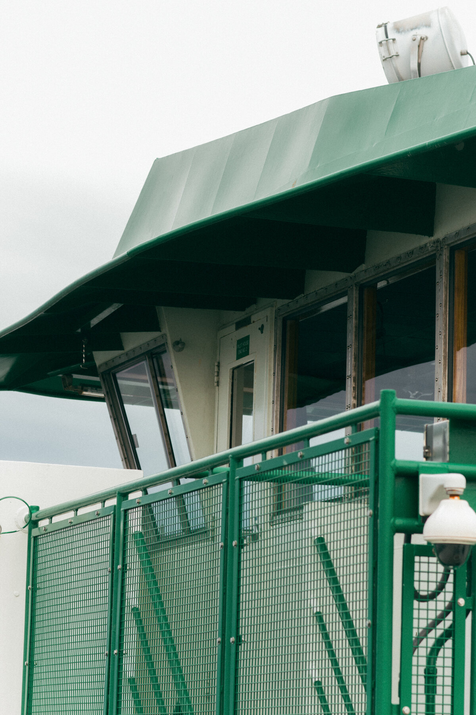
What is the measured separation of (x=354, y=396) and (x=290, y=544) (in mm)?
6634

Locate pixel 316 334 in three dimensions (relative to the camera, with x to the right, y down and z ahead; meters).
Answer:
(0.68, -0.20, 16.44)

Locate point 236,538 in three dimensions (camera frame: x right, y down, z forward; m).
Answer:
(-0.01, 0.87, 9.09)

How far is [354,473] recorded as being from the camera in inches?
294

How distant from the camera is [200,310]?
19641 mm

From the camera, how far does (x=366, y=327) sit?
49.0 feet

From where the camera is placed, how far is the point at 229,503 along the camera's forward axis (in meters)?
9.34

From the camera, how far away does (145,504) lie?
11.1 metres

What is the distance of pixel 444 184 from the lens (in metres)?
13.5

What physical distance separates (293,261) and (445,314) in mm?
2559

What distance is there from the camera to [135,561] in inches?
444

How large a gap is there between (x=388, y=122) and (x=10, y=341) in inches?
449

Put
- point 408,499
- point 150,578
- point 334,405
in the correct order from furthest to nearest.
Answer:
point 334,405 → point 150,578 → point 408,499

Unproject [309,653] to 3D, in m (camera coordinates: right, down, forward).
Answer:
(0.30, 1.24, 7.93)

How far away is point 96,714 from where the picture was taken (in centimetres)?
1186

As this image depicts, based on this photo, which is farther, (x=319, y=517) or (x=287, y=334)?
(x=287, y=334)

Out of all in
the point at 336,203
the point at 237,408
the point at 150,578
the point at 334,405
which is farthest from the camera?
the point at 237,408

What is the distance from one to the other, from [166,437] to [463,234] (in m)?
7.97

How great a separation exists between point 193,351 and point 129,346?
7.10 feet

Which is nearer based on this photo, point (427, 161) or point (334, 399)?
point (427, 161)

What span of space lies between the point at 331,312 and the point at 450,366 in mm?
3210

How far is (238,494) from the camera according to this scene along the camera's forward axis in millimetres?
9234

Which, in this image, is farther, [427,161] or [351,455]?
[427,161]
